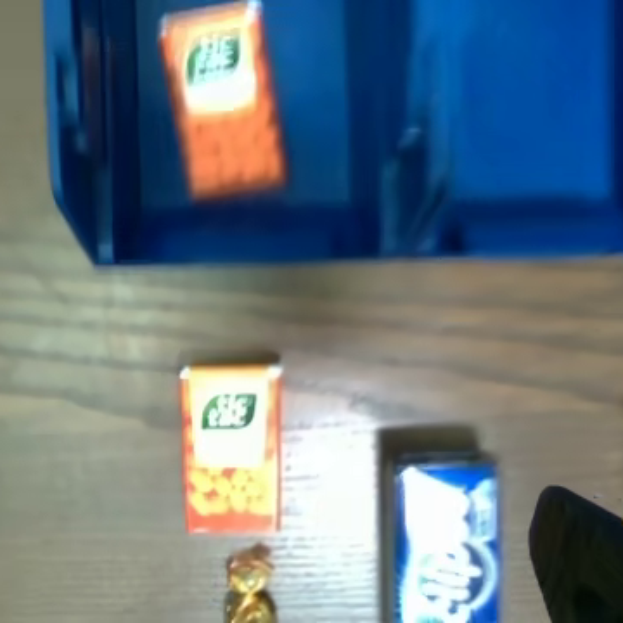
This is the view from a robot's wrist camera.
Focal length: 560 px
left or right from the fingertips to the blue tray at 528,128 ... Right
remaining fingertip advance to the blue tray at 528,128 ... 15.8 centimetres
